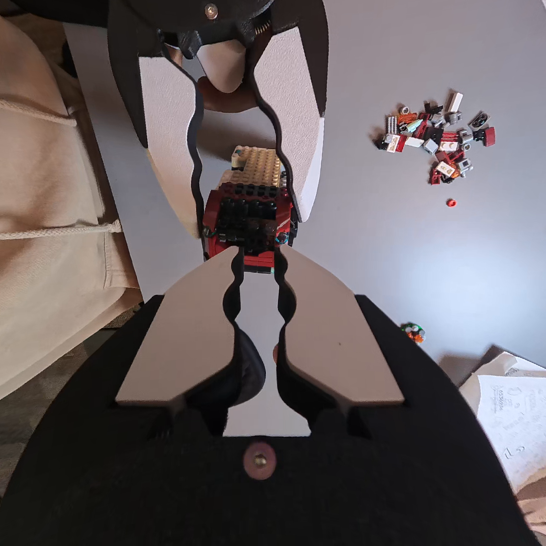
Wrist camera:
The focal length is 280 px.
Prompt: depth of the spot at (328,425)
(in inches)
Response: 2.3 in.

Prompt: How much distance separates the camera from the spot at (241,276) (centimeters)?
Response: 12.0 cm.

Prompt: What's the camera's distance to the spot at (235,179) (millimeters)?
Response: 201 mm.

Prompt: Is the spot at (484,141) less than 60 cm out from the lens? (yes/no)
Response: Yes.

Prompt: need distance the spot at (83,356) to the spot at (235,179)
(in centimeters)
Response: 153.1 cm.

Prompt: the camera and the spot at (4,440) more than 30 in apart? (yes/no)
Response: Yes.

